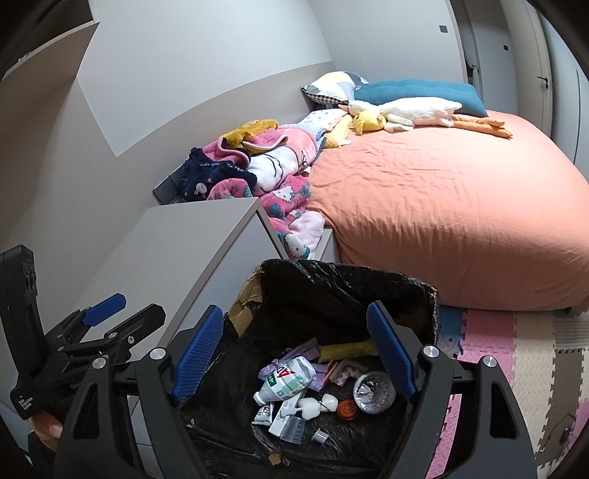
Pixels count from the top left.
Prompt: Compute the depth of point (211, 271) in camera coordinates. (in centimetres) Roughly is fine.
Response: Roughly 33 cm.

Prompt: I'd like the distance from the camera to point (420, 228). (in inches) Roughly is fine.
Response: It's 25 in away.

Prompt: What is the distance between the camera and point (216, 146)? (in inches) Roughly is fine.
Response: 27 in, roughly.

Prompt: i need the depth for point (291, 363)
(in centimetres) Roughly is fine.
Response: Point (291, 363) sits about 41 cm away.

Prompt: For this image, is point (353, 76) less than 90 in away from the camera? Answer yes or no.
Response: yes

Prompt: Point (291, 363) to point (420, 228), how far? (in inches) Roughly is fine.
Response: Around 22 in, point to point.

